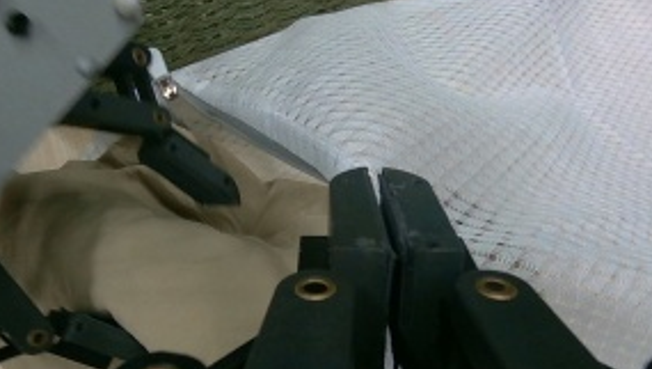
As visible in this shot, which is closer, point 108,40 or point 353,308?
point 353,308

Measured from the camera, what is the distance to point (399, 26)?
321mm

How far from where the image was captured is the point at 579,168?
0.28 metres

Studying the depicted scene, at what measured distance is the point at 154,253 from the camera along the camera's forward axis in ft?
0.60

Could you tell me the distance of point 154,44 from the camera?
0.27 meters

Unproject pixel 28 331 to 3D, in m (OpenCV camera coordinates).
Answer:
(-0.085, 0.042, 0.143)

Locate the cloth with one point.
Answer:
(76, 214)

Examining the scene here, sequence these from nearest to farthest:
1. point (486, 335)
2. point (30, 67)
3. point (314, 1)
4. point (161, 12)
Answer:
point (486, 335) < point (30, 67) < point (161, 12) < point (314, 1)

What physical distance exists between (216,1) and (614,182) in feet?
0.81

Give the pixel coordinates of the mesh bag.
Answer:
(589, 134)

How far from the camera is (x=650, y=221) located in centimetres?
26.9

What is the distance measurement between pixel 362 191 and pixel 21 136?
0.07 metres

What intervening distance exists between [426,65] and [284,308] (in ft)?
0.86

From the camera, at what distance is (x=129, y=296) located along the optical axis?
6.80 inches

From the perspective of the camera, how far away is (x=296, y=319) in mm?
65

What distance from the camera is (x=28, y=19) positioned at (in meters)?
0.10

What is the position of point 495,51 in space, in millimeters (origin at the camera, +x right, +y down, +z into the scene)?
(109, -85, 317)

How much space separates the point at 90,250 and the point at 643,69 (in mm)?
340

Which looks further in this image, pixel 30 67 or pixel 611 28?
pixel 611 28
